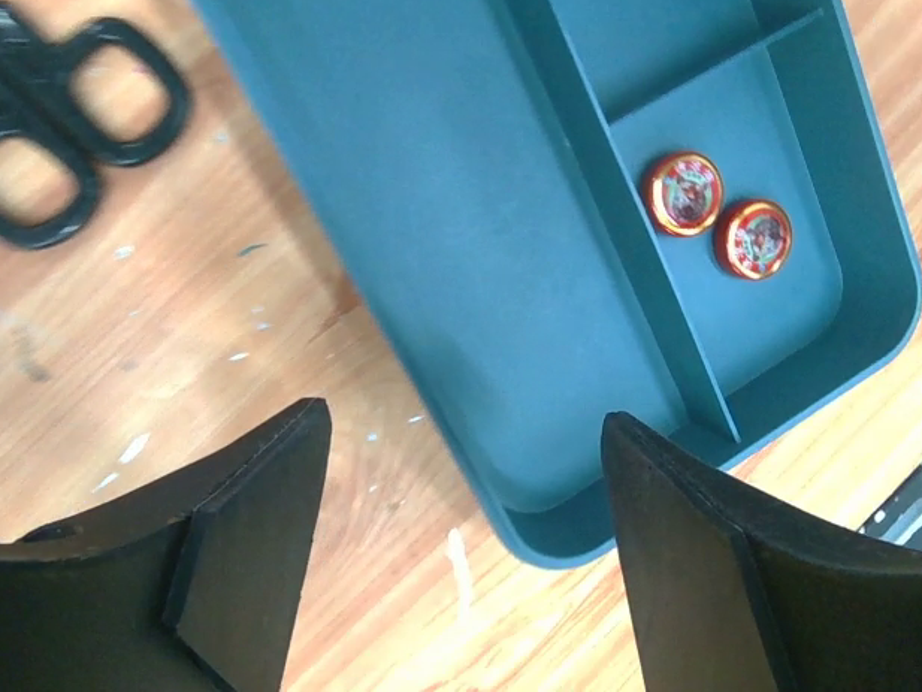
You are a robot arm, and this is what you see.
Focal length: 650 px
the teal divided tray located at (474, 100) approach-axis distance ahead of gripper:
88 mm
